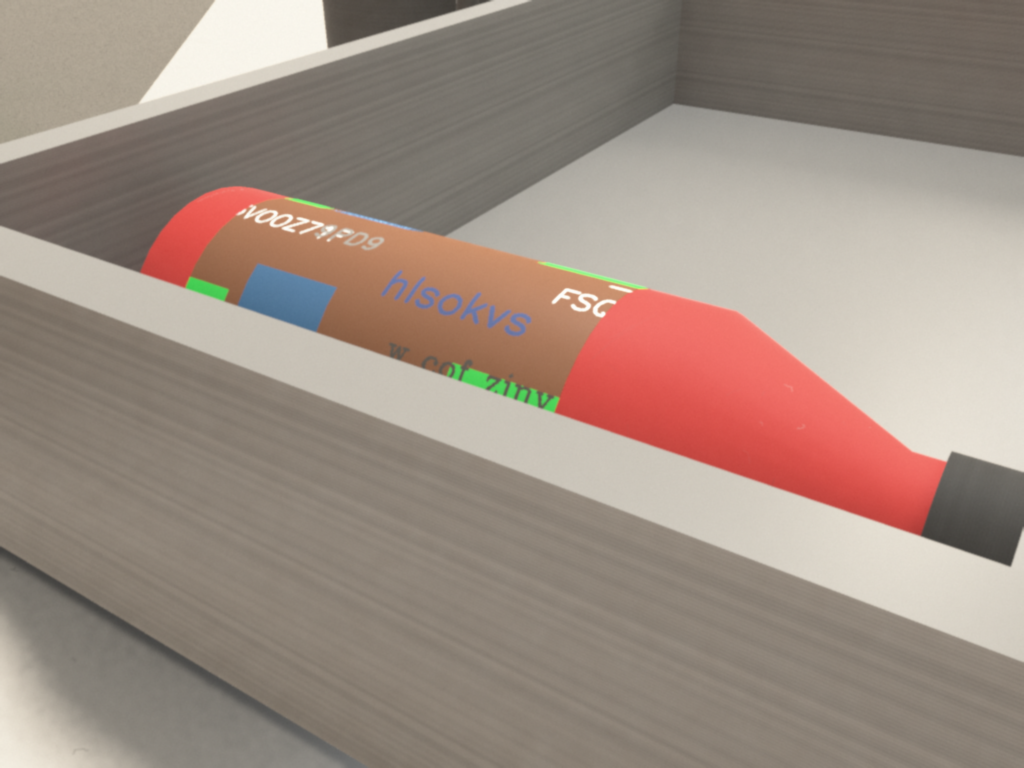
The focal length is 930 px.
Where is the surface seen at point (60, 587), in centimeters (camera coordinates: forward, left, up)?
(19.8, 9.6, -4.3)

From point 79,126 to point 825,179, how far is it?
0.948ft

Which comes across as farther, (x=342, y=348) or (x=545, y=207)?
(x=545, y=207)

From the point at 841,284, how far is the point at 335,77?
17.2 centimetres

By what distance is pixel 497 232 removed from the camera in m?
0.345

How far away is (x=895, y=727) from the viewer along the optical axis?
0.092 meters

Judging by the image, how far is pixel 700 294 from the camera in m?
0.300

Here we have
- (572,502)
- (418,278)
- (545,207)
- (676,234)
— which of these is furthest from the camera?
(545,207)

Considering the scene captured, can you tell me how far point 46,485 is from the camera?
0.177m

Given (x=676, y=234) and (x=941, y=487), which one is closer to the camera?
(x=941, y=487)

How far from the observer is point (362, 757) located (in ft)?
0.517

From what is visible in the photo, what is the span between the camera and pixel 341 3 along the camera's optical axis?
17.37 inches

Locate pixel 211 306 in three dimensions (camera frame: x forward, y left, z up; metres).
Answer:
(0.139, 0.045, 0.012)

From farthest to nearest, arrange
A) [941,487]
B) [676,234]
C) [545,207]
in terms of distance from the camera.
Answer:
1. [545,207]
2. [676,234]
3. [941,487]

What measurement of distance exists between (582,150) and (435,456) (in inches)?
12.86

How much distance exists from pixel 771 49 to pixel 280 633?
39.2cm

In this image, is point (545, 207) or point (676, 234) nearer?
point (676, 234)

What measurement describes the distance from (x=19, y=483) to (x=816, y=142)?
0.366 metres

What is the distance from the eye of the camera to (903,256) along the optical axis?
323mm

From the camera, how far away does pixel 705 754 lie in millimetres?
109

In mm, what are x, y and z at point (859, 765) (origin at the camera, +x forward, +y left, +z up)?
(97, -36, -39)

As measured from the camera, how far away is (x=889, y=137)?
17.15 inches

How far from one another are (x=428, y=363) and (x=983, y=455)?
0.463 ft
